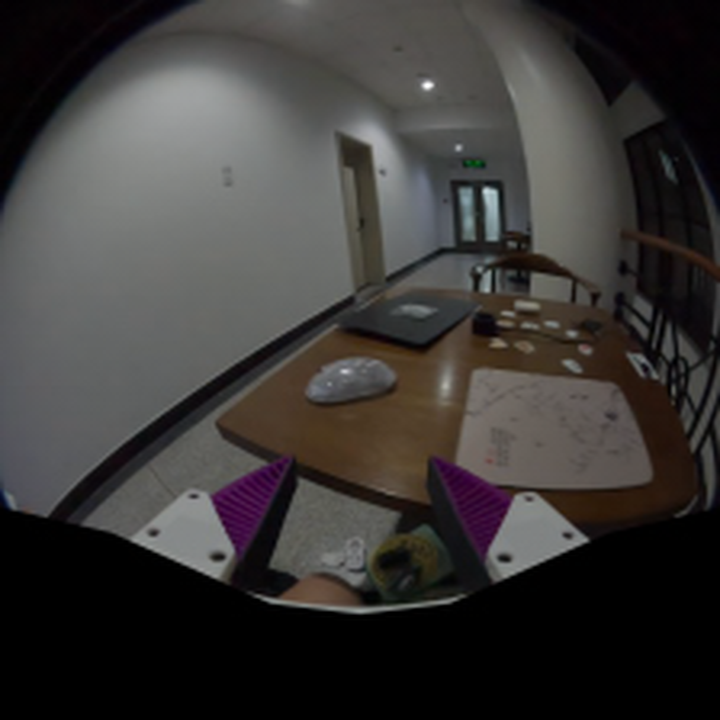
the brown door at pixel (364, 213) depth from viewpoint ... 3534 mm
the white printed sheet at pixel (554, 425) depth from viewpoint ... 252 mm
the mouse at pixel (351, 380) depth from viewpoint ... 364 mm
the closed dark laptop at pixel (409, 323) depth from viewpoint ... 543 mm
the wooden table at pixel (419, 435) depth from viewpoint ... 282 mm
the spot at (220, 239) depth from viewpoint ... 1609 mm
